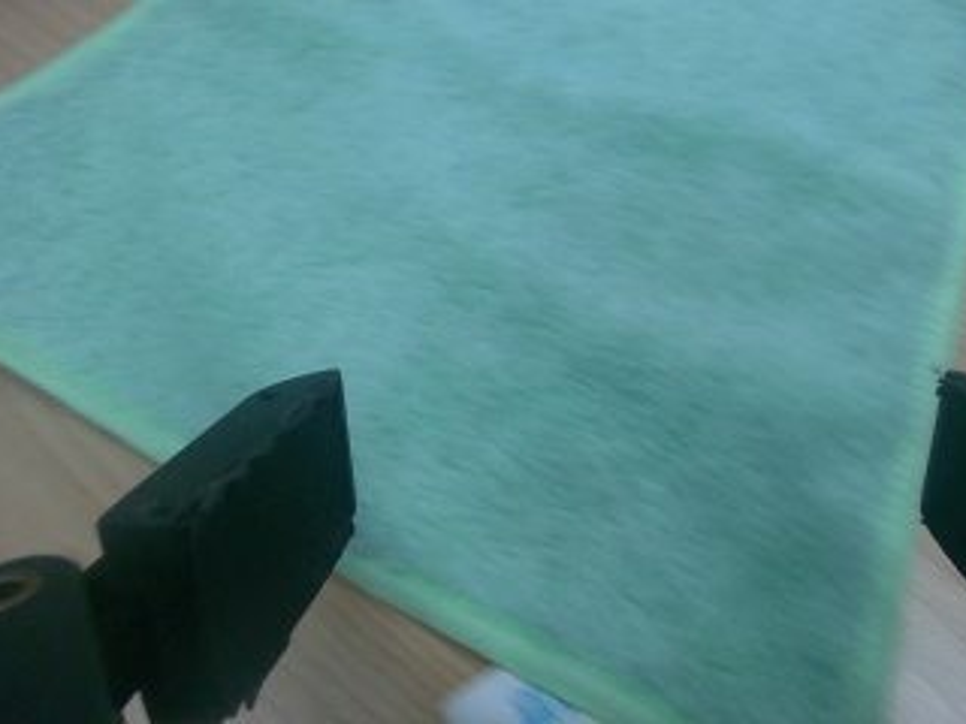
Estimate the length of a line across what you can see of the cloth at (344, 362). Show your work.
Physical size ≈ 21.3 cm
Edges: (1, 362), (943, 362)
Apparent size = 943 − 1 = 942 px
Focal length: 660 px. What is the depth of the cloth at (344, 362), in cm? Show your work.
Distance = focal length × physical size / apparent size = 660 × 21.3 / 942 = 14.9 cm
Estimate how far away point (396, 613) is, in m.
0.12
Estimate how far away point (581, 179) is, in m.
0.17
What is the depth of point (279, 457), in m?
0.07
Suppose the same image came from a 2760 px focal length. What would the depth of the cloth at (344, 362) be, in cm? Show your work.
Distance = focal length × physical size / apparent size = 2760 × 21.3 / 942 = 62.4 cm
